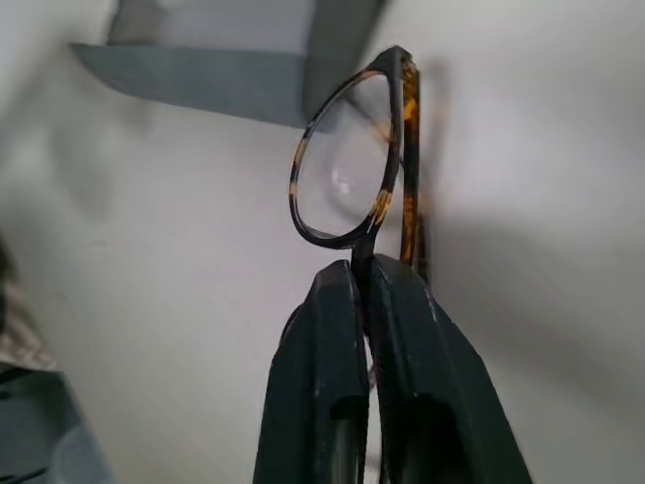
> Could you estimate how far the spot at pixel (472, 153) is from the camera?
approximately 117 millimeters
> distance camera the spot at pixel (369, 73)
approximately 119 millimeters
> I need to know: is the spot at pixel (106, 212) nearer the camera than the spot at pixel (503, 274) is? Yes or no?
no
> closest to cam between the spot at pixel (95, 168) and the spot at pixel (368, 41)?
the spot at pixel (368, 41)
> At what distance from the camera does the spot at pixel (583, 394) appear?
approximately 92 millimeters
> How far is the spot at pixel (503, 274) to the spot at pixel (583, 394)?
approximately 33 millimeters
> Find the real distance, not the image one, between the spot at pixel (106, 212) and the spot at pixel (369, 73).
approximately 164 millimeters
